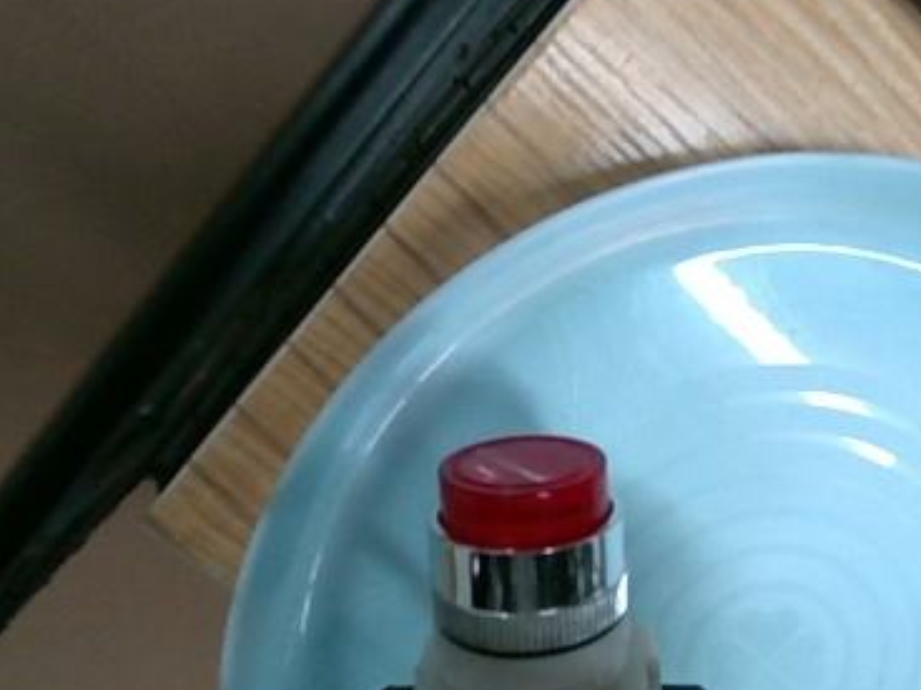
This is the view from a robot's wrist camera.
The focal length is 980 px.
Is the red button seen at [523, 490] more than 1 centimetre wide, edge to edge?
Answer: yes
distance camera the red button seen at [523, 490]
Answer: Its depth is about 12.4 centimetres.
